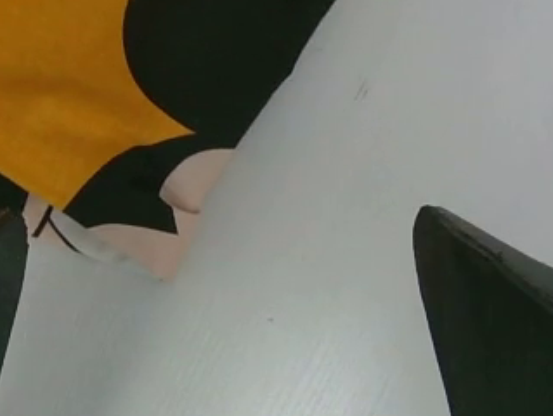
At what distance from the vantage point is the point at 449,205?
426mm

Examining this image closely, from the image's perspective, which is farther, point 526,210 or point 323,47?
point 526,210

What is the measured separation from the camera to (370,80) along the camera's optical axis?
16.16 inches

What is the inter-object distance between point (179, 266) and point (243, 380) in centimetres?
7.5

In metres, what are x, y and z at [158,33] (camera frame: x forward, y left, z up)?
(0.365, 0.065, 0.096)

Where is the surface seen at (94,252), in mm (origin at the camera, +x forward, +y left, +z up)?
(372, 101, -24)

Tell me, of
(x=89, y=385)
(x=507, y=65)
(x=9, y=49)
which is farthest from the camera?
(x=507, y=65)

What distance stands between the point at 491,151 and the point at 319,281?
0.447 feet

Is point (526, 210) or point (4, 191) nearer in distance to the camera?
point (4, 191)

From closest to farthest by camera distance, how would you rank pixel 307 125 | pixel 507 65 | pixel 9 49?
pixel 9 49 < pixel 307 125 < pixel 507 65

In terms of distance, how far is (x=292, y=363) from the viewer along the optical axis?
404 millimetres

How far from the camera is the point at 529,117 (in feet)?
1.441

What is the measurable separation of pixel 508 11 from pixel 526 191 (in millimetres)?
115

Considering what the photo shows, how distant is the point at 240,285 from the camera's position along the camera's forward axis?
1.293ft

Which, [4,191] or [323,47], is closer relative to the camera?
[4,191]

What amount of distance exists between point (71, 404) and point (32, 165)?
0.133 m

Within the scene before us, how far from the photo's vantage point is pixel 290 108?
398 millimetres

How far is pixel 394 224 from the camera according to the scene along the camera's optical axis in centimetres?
41.7

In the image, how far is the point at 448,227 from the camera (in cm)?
13.2

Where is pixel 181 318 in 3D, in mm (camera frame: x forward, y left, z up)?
(386, 54, -61)

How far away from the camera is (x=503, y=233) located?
43.6 centimetres

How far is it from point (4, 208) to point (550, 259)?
13.05 inches

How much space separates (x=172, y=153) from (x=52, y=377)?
13.8cm
